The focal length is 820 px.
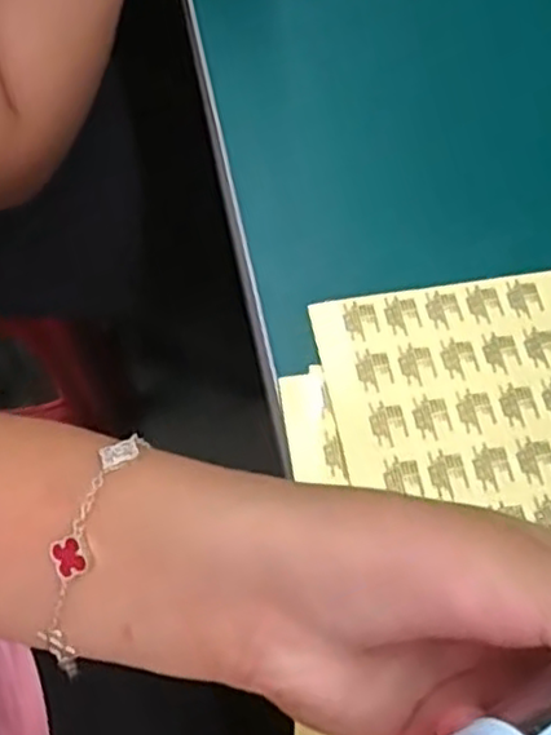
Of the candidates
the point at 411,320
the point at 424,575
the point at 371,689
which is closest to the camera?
the point at 424,575

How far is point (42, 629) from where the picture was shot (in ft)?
0.693

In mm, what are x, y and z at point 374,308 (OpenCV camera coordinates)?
(39, -24, 332)

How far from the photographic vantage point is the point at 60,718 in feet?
1.296

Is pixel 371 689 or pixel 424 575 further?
pixel 371 689

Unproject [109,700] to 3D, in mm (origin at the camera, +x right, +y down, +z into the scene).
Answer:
(-82, 163, 400)

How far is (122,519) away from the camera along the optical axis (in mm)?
198

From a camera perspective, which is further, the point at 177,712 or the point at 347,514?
the point at 177,712

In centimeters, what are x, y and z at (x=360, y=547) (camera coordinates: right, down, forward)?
(1.8, 4.0, 18.6)

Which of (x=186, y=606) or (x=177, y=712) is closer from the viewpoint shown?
(x=186, y=606)

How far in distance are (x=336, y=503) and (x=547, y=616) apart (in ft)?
0.161

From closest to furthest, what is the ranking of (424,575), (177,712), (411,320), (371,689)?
(424,575) < (371,689) < (411,320) < (177,712)

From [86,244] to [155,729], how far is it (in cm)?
30.3

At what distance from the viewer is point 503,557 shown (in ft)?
0.600

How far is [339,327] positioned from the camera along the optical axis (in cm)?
32.8

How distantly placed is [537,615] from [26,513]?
12.2 cm

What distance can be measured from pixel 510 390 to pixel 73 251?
12.80 inches

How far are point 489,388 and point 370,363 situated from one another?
0.046 m

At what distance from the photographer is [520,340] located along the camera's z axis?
1.090 ft

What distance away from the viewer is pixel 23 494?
0.677 feet

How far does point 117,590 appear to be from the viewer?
0.650 feet

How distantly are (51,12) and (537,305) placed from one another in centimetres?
24.7

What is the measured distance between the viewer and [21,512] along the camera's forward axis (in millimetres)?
206
